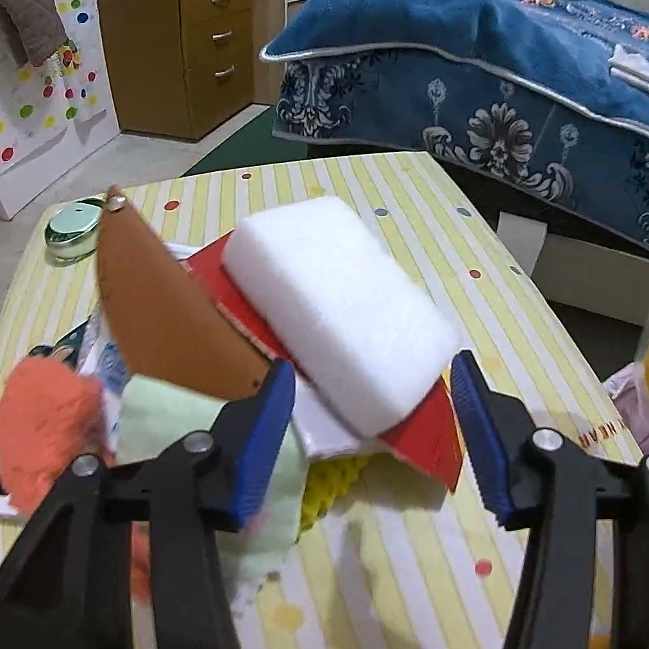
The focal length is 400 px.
In which direction, left or right, would the green cloth seen at (160,413) need to slide to be horizontally centred in this wrist-camera image?
right

Which vertical direction in the frame gets the yellow striped cloth seen at (392,583) over to the green cloth seen at (160,413)?
up

relative to the green cloth seen at (160,413), is the white foam block seen at (370,340) left or right in the picture?
right

With the yellow striped cloth seen at (392,583) as the goal, is the required motion of the green cloth seen at (160,413) to the left or to the right in the image?
right

As the frame is displayed, does the yellow striped cloth seen at (392,583) sit down or up from the white foam block seen at (370,340)?
down

